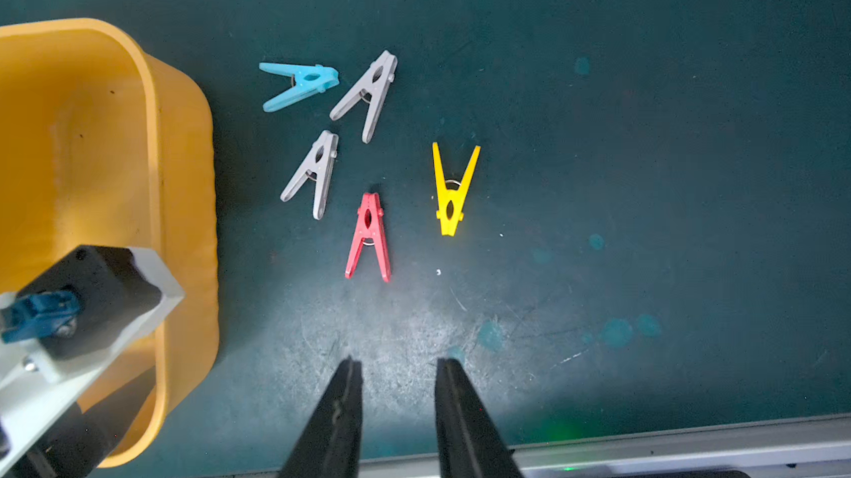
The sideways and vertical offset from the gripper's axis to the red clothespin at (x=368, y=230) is 2cm to the left and 4cm down.
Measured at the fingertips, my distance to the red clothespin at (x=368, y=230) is 14cm.
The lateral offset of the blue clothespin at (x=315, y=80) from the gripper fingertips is 5cm to the left.
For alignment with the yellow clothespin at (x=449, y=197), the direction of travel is right.
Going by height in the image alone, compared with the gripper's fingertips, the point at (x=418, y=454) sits lower.
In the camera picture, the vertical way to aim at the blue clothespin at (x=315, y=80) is up.
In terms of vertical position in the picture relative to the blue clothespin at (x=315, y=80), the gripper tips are further down.
